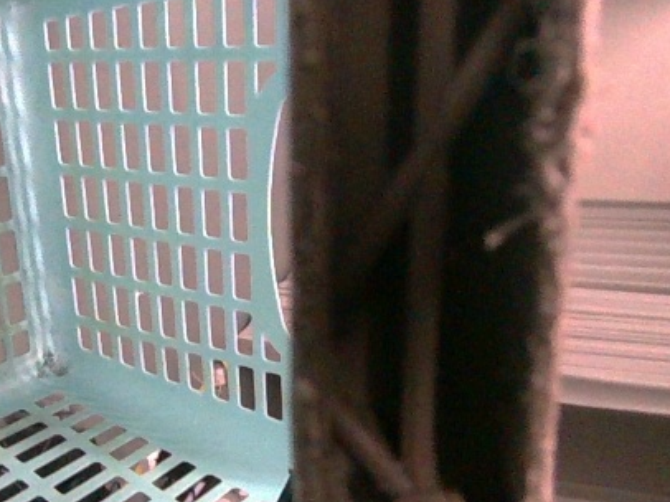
<question>What's the camera depth reading for the spot at (99,324)?</question>
<answer>33.3 cm.</answer>
<question>What's the camera depth reading for the spot at (50,47)?</question>
<answer>31.0 cm.</answer>
<question>What's the camera depth reading for the spot at (193,14)?</question>
<answer>25.6 cm.</answer>
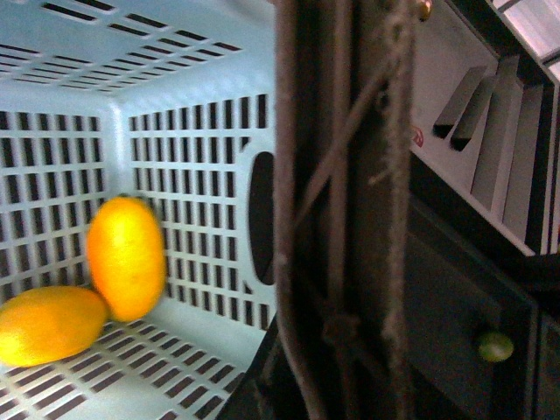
<question>What's the camera depth reading for the spot at (142,86)?</question>
<answer>27.1 cm.</answer>
<question>What's the camera depth reading for the spot at (79,153)?</question>
<answer>29.3 cm.</answer>
<question>What's the camera depth reading for the spot at (224,183)?</question>
<answer>26.6 cm.</answer>
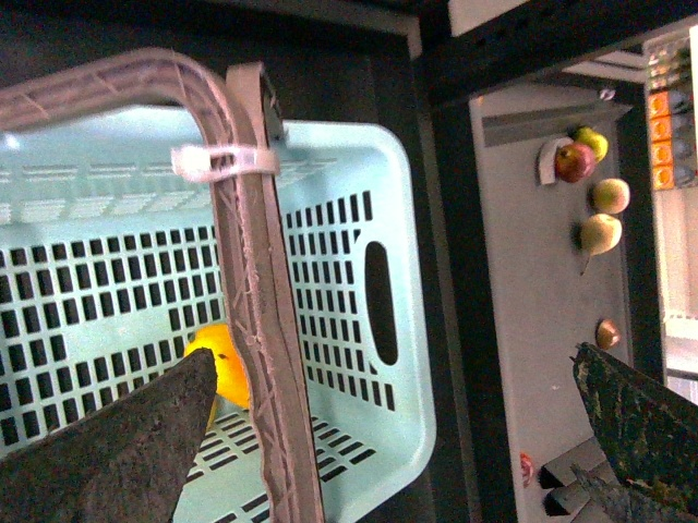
<question>What's the camera depth reading for the spot at (359,339)?</question>
<answer>39.5 cm.</answer>
<question>What's the camera depth reading for the spot at (99,99)?</question>
<answer>15.0 cm.</answer>
<question>What's the camera depth reading for the spot at (371,364)?</question>
<answer>39.2 cm.</answer>
